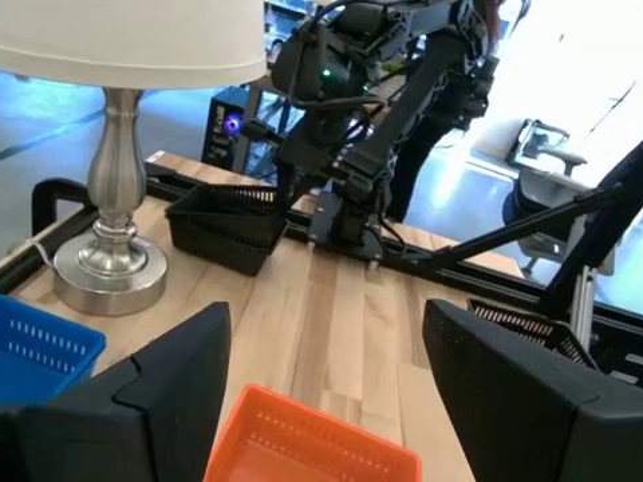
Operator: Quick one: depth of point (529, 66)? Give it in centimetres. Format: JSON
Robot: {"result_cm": 389.9}
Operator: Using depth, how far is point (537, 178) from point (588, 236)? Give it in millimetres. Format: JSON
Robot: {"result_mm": 2143}
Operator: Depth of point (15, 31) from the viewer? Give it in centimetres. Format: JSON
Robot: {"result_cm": 28.1}
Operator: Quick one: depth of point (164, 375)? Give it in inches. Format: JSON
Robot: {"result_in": 2.6}
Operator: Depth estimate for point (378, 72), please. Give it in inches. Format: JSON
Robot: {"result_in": 21.2}
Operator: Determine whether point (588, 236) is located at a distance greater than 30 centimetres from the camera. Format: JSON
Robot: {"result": true}
